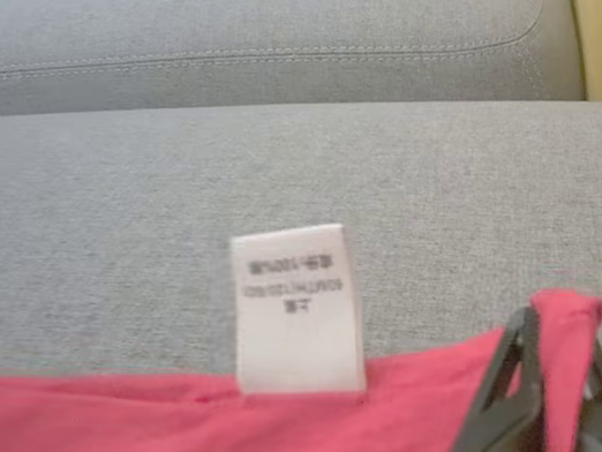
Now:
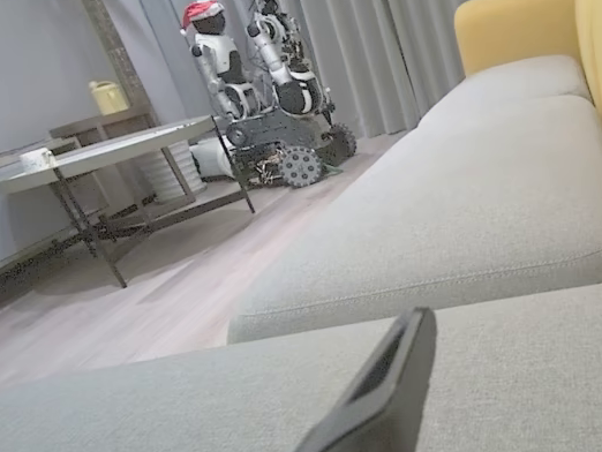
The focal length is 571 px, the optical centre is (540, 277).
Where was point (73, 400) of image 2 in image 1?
out of view
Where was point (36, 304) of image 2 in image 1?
out of view
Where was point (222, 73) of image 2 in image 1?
out of view
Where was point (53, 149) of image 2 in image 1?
out of view
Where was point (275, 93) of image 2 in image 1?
out of view
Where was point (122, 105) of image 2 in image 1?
out of view
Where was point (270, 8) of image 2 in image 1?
out of view
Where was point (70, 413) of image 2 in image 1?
out of view
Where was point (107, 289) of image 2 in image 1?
out of view
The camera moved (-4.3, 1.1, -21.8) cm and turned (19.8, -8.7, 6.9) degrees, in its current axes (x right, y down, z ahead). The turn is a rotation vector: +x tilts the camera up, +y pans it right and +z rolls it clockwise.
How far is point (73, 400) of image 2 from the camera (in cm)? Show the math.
Match in image 1: out of view, so can't triangulate
Depth: about 52.5 cm
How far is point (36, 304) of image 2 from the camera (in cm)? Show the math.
Match in image 1: out of view, so can't triangulate
Depth: about 205.8 cm
